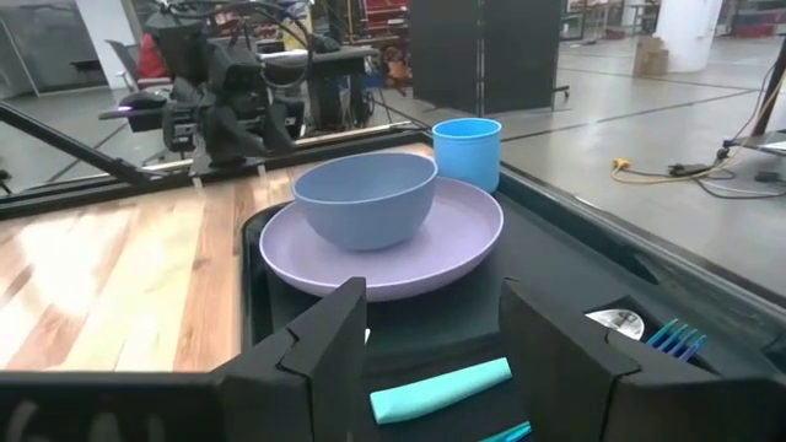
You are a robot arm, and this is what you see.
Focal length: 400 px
Q: lateral offset of the fork at (x=676, y=344) from the end effector's fingertips. [centimetres]
Answer:
17.9 to the right
Could you tell me the side and height adjustment to line the gripper up with the teal handle at (x=405, y=403) in centimetres?
Answer:
0.4 to the left and 13.1 down
Quick one: in the hand's frame, is the fork at (x=676, y=344) up or down from the tool line, and how far in centimetres?
Answer:
11.5 down
how far ahead of the gripper tips is the teal handle at (x=405, y=403) along its axis
[centimetres]
Answer:
9.1
